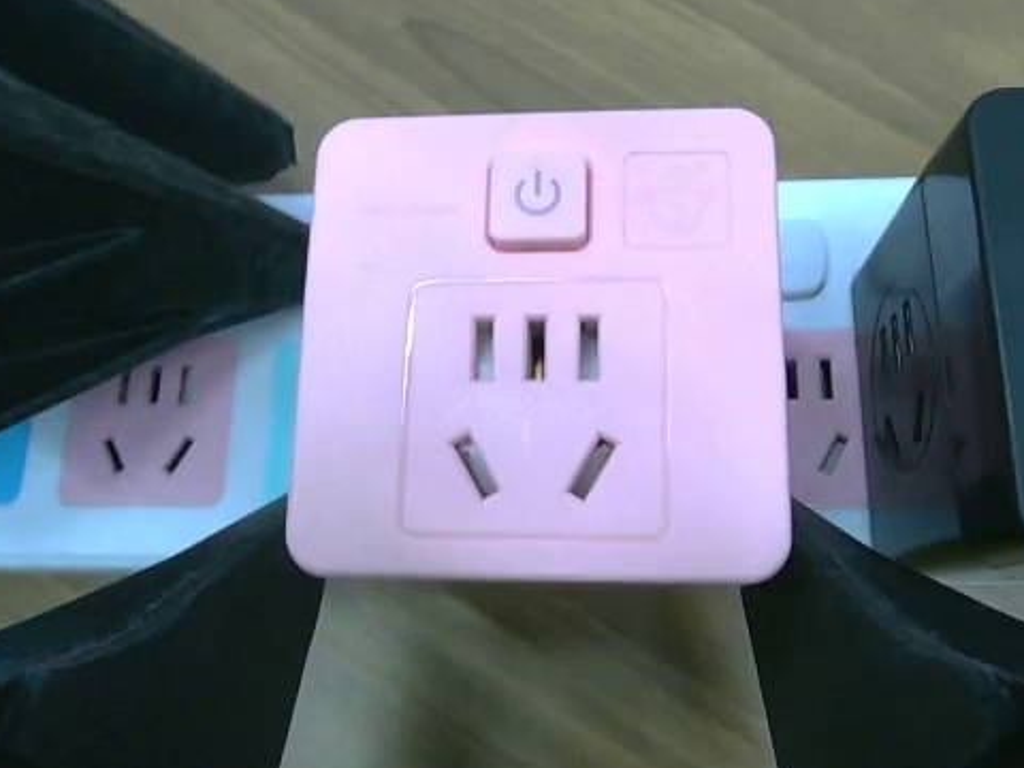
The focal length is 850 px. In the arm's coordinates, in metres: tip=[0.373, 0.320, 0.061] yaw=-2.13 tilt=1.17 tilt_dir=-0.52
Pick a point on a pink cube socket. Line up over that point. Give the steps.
Pink cube socket: at (542, 370)
Where the gripper would land: (529, 505)
Error right in the picture ≈ 0.010 m
Error up in the picture ≈ 0.006 m
Picture right, in the arm's axes = (cos(yaw), sin(yaw)) = (cos(-2.13), sin(-2.13)) = (-0.531, -0.848)
Picture up, in the arm's axes = (-sin(yaw), cos(yaw)) = (0.848, -0.531)
Move = error right × picture right + error up × picture up = 0.010 × (-0.531, -0.848) + 0.006 × (0.848, -0.531) = (0.000, -0.012) m
Goal = tip + move = (0.373, 0.320) + (0.000, -0.012) = (0.373, 0.308) m
Length of the move = √(0.000² + (-0.012)²) = 0.012 m
Lined up already (within 0.02 m)? 0.012 < 0.02, so yes
